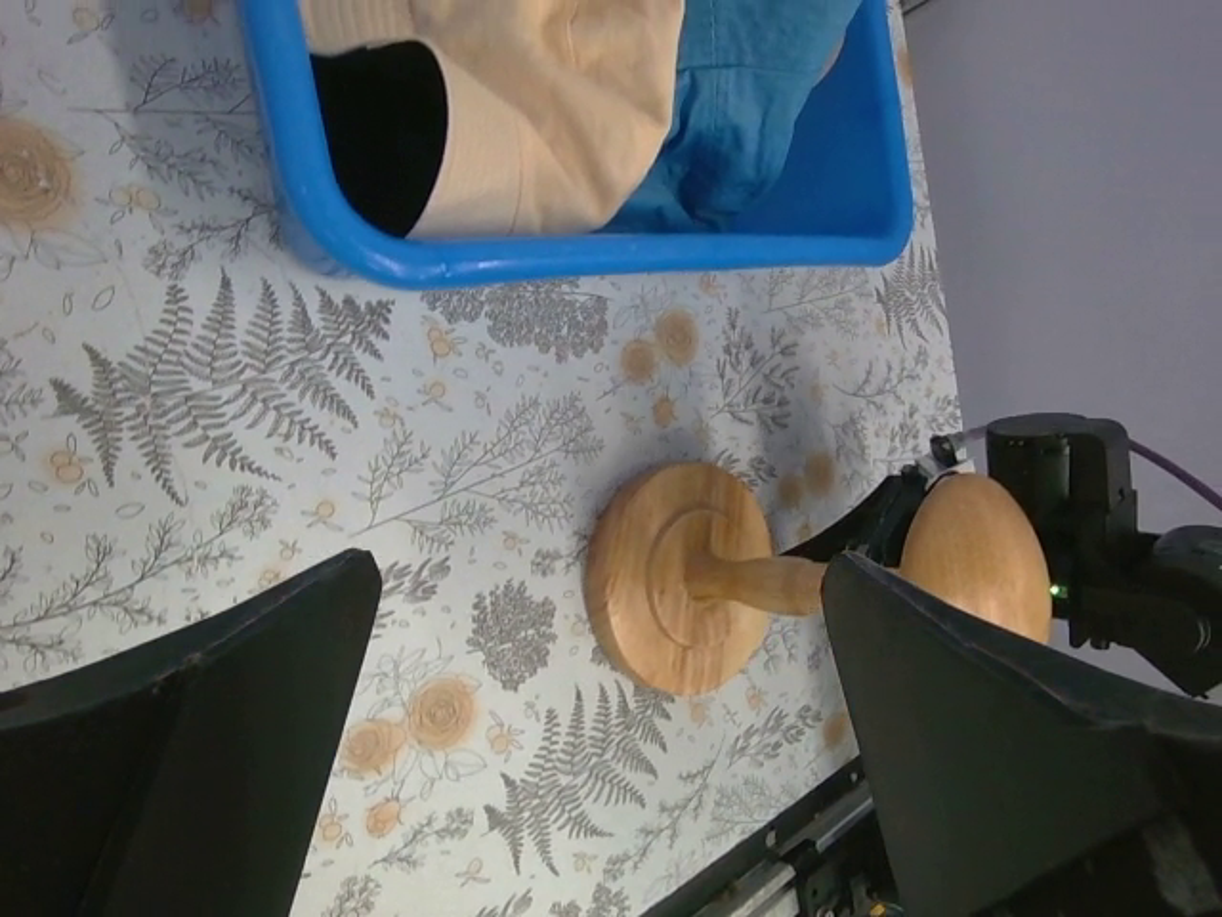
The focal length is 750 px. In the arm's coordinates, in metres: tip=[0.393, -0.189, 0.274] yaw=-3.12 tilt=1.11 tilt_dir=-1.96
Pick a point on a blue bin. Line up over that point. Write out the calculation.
Blue bin: at (837, 209)
Where the gripper would land: (263, 545)
Gap right in the image ≈ 0.325 m
Gap up in the image ≈ 0.224 m
Image right, in the arm's axes = (cos(yaw), sin(yaw)) = (cos(-3.12), sin(-3.12)) = (-1.000, -0.022)
Image up, in the arm's axes = (-sin(yaw), cos(yaw)) = (0.022, -1.000)
Move = gap right × image right + gap up × image up = 0.325 × (-1.000, -0.022) + 0.224 × (0.022, -1.000) = (-0.320, -0.231) m
New position = tip + move = (0.393, -0.189) + (-0.320, -0.231) = (0.073, -0.420) m
Length of the move = √((-0.320)² + (-0.231)²) = 0.395 m
Lined up before the move (within 0.02 m)? 0.395 ≥ 0.02, so no
